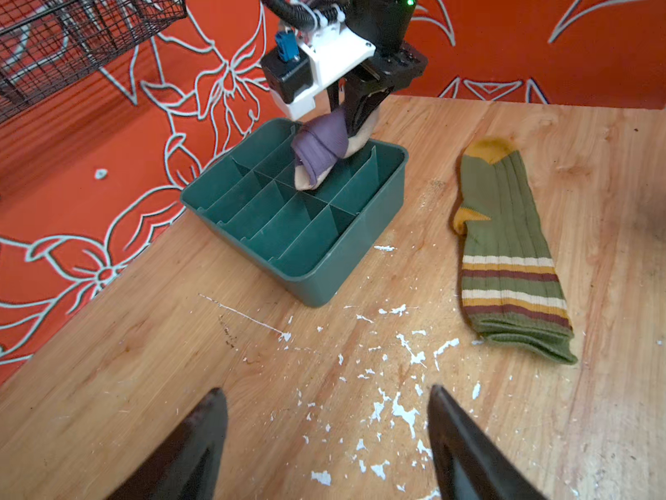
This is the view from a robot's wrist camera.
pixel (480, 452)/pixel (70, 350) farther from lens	Pixel (70, 350).
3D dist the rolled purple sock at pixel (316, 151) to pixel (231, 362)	0.265 m.
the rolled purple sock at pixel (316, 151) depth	0.315 m.
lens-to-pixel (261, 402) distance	0.318 m.
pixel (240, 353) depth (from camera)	0.357 m.
